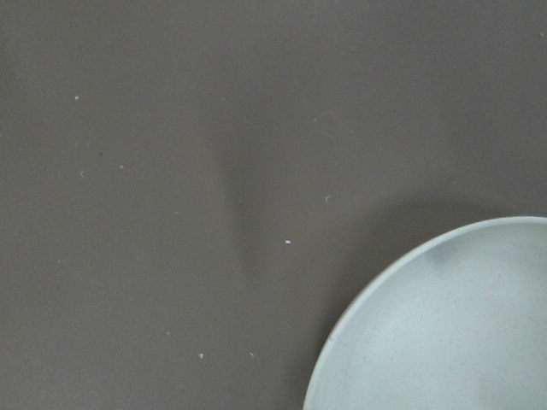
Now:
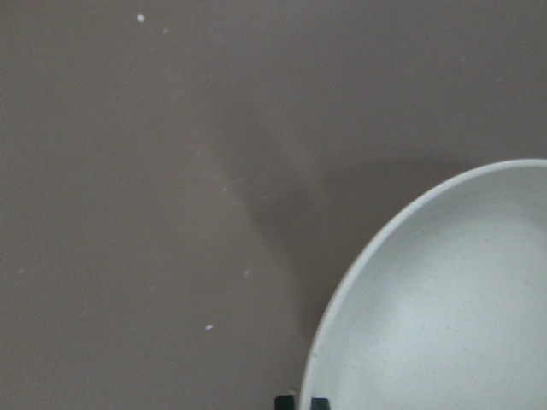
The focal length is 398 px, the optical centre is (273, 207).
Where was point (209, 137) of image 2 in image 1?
[314, 59]
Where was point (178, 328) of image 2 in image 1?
[261, 236]
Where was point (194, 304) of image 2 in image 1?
[279, 216]
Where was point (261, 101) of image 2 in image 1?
[367, 31]
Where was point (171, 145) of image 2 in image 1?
[278, 62]
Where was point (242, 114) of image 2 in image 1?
[348, 41]
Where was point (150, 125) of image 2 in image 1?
[261, 40]
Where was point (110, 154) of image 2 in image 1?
[220, 62]
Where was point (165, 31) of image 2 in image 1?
out of view
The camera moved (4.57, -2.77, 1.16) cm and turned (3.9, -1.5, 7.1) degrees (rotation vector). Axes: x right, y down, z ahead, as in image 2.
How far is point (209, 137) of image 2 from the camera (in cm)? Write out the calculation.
Match in image 1: (314, 59)
Lens distortion: small
Corrected for the turn = (314, 59) rotated by (-3.9, 1.5, -7.1) degrees = (307, 84)
Parallax in x = 307 - 209 = 98 px
Pixels from centre = 307 - 273 = 34 px
Depth = (focal length · move right - pixels from centre · move ahead) / parallax = (398 · 4.57 - 34 · 1.16) / 98 = (1818.86 - 39.44) / 98 = 1779.42 / 98 = 18.2 cm
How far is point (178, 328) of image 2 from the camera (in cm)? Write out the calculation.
Match in image 1: (261, 236)
Lens distortion: small
Corrected for the turn = (261, 236) rotated by (-3.9, 1.5, -7.1) degrees = (277, 264)
Parallax in x = 277 - 178 = 99 px
Pixels from centre = 277 - 273 = 4 px
Depth = (focal length · move right - pixels from centre · move ahead) / parallax = (398 · 4.57 - 4 · 1.16) / 99 = (1818.86 - 4.64) / 99 = 1814.22 / 99 = 18.3 cm
